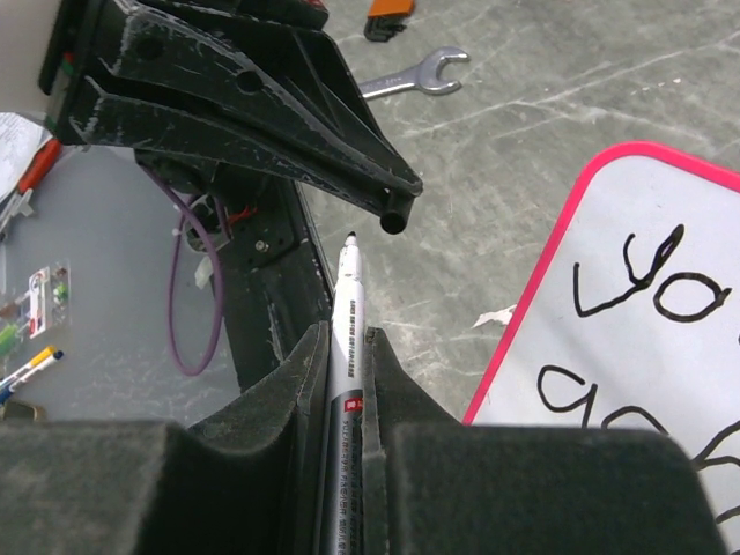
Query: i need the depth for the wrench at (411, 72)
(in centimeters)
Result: 48.7
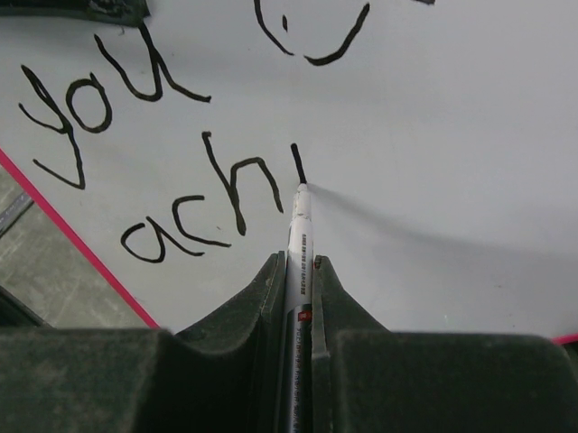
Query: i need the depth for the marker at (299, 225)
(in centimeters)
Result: 15.7
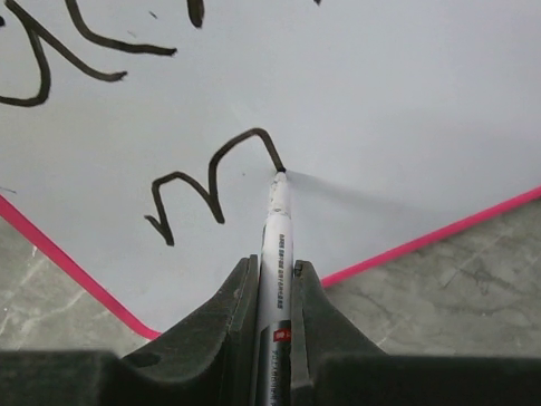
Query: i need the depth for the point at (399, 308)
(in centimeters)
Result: 25.6
